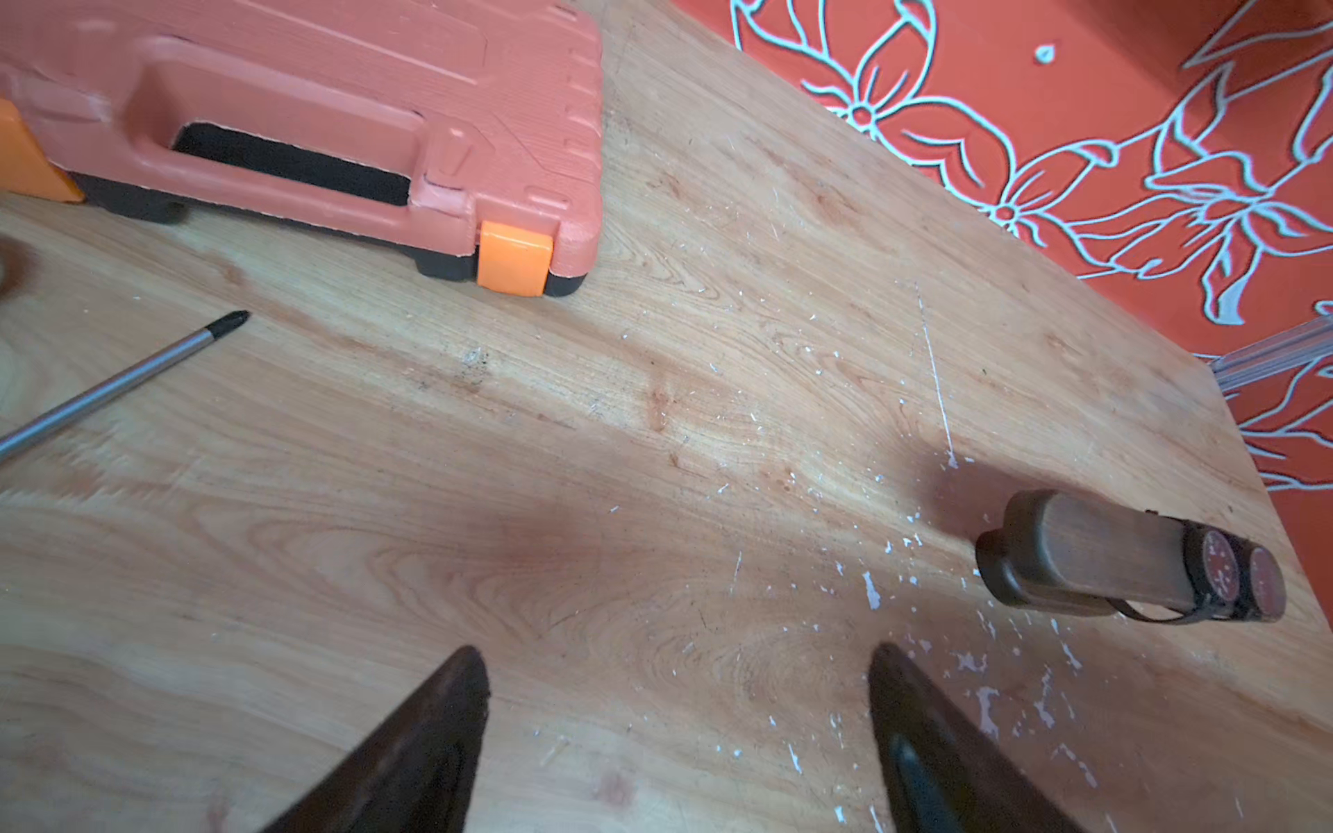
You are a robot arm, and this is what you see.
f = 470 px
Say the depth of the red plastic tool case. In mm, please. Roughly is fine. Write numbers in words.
two hundred seven millimetres

